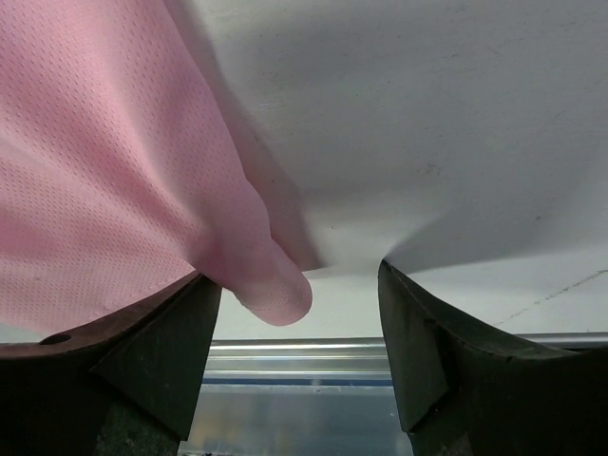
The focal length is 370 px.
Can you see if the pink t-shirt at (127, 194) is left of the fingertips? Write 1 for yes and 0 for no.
1
